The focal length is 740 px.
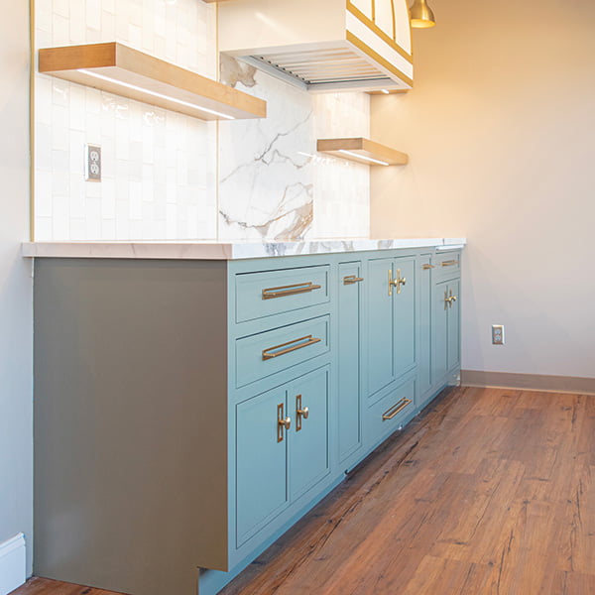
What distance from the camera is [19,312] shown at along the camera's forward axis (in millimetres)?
2002

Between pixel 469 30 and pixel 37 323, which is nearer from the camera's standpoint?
pixel 37 323

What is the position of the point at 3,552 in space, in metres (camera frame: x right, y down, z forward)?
(-0.77, 0.67, 1.95)

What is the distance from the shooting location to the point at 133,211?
262cm

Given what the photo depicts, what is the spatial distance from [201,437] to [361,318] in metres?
1.13

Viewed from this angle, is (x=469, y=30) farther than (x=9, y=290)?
Yes

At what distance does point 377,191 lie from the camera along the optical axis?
16.1ft

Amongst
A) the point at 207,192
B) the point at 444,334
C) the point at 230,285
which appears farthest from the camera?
the point at 444,334

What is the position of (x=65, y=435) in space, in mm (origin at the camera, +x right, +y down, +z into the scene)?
(-630, 376, 2016)

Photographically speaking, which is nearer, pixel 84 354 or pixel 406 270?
pixel 84 354

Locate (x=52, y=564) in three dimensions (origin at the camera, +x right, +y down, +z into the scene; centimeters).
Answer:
(-68, 74, 205)

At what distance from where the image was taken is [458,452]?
318cm

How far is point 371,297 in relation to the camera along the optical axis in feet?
9.74

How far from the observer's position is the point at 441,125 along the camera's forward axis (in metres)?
4.68

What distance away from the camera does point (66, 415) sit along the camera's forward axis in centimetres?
201

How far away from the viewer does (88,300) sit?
1979 millimetres

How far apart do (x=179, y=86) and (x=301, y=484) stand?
4.32ft

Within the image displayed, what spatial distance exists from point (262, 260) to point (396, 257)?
1424mm

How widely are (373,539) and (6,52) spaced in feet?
5.73

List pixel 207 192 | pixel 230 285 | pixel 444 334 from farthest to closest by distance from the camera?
1. pixel 444 334
2. pixel 207 192
3. pixel 230 285

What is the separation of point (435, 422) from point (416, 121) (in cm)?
205

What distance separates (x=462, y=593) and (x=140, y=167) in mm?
1742

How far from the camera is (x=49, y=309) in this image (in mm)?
2027
